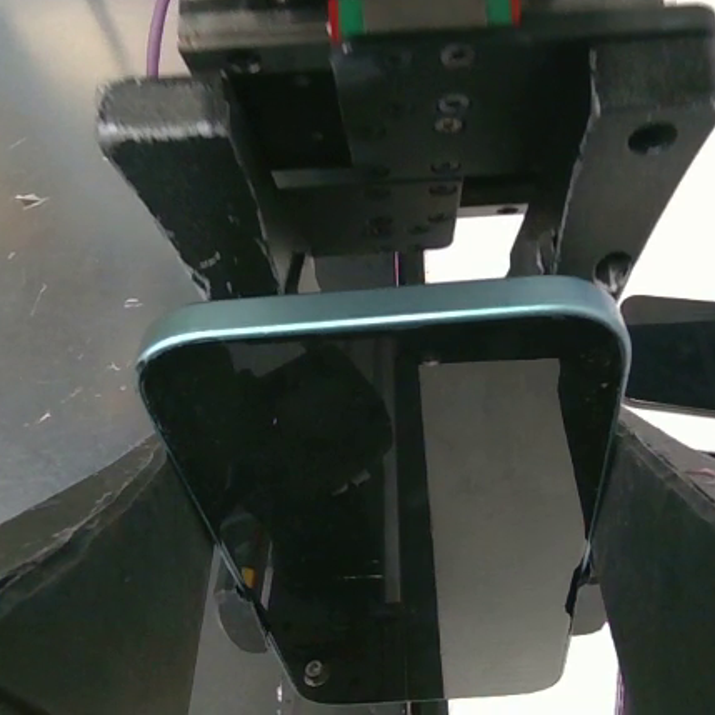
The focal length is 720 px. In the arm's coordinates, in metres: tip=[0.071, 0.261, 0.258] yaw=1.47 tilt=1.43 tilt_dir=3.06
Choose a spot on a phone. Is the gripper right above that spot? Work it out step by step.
Phone: pixel (387, 419)
Spot straight below the gripper: (465, 612)
Offset right in the picture ≈ 0.002 m
Offset up in the picture ≈ -0.016 m, after correcting for the viewing angle (in raw pixels, the point is above the landing spot)
Picture right, in the arm's axes = (cos(yaw), sin(yaw)) = (cos(1.47), sin(1.47)) = (0.101, 0.995)
Picture up, in the arm's axes = (-sin(yaw), cos(yaw)) = (-0.995, 0.101)
Move = offset right * picture right + offset up * picture up = 0.002 * (0.101, 0.995) + (-0.016) * (-0.995, 0.101) = (0.016, 0.000) m
Target = tip + move = (0.071, 0.261) + (0.016, 0.000) = (0.087, 0.261) m
Length of the move = sqrt(0.016^2 + 0.000^2) = 0.016 m
Lined up (within 0.02 m)? 0.016 < 0.02, so yes
